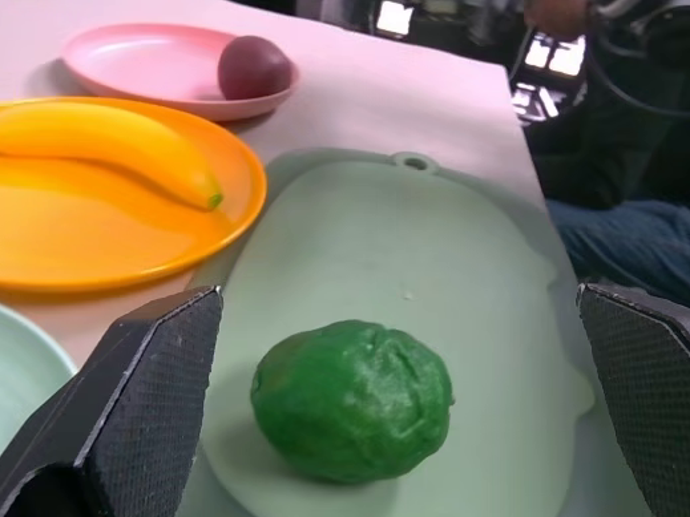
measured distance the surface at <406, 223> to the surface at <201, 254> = 13.7 cm
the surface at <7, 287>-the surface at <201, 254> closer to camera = the surface at <7, 287>
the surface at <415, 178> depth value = 39.1 cm
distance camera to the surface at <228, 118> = 41.5 cm
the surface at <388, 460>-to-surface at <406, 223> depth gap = 17.7 cm
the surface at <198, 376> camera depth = 9.1 cm
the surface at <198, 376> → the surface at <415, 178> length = 32.0 cm
